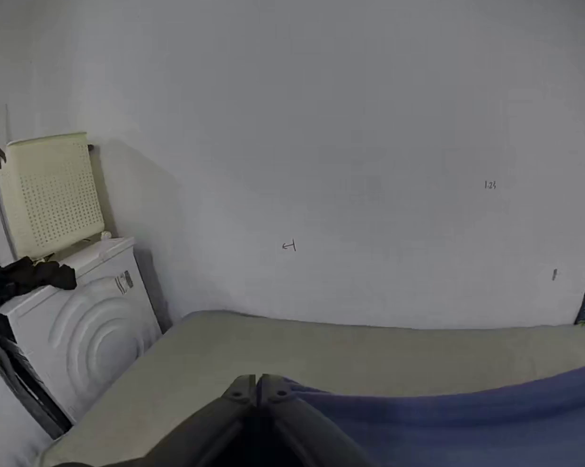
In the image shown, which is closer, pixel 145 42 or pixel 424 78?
pixel 424 78

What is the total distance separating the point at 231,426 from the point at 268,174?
80.3 centimetres

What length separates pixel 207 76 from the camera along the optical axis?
77.1 centimetres

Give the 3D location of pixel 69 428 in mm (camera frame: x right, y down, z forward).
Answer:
(-732, 633, 505)

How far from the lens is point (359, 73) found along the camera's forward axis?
67.2cm

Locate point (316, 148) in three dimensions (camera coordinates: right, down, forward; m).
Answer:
(0.074, -0.250, 0.771)

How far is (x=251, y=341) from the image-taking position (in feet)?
2.638

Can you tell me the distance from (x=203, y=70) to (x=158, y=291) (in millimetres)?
957

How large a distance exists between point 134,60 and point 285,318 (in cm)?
118.8

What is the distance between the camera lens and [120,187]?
99.9 cm

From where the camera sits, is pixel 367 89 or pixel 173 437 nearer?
pixel 173 437

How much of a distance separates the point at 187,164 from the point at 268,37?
51.4 centimetres

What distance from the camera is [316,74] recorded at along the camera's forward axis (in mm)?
701

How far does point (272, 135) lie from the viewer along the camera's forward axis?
0.788 m

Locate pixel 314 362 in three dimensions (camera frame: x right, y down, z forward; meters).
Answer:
(0.070, 0.361, 0.696)

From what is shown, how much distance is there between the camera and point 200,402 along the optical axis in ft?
1.814

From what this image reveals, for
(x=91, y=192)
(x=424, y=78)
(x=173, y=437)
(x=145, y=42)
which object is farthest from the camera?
(x=91, y=192)

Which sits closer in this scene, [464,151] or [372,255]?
[464,151]

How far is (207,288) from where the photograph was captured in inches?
40.59

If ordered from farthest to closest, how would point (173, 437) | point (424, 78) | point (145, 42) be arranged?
point (145, 42) > point (424, 78) > point (173, 437)

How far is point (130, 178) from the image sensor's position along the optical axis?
3.186ft

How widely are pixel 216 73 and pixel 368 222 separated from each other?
677mm

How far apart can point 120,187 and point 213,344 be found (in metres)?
0.784
